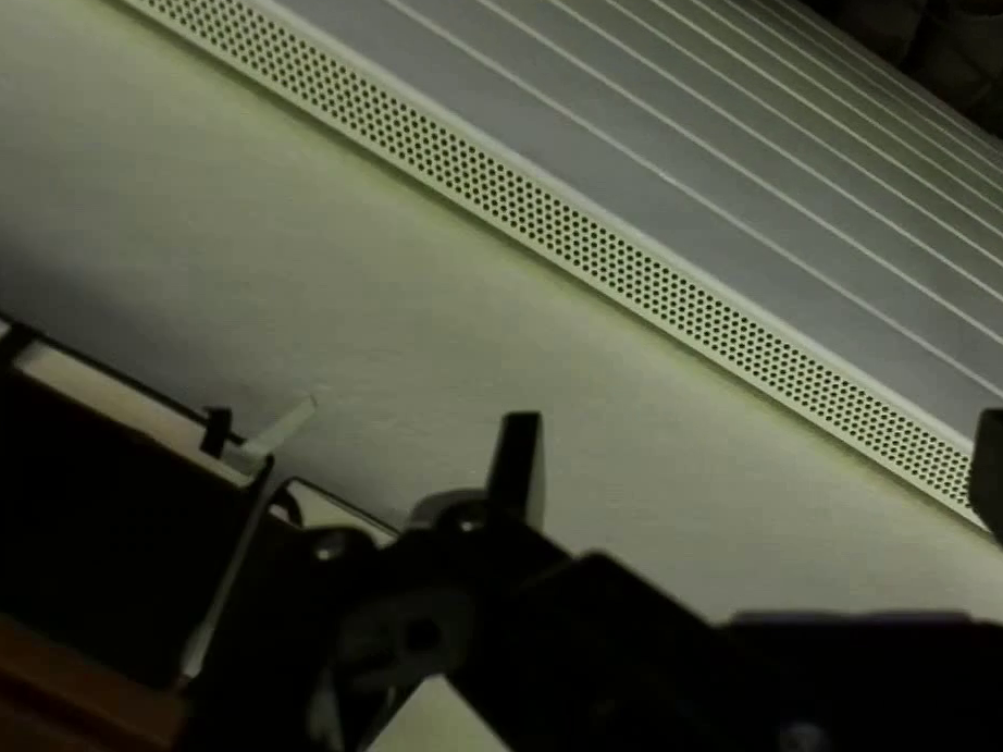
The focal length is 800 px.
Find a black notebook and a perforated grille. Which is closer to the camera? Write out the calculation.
Black notebook: at (90, 500), depth: about 23.7 cm
Perforated grille: at (767, 358), depth: about 39.7 cm
Comparison: 23.7 < 39.7
Answer: black notebook
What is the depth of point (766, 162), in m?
0.543
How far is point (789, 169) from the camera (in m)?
0.556
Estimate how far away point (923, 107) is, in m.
0.948
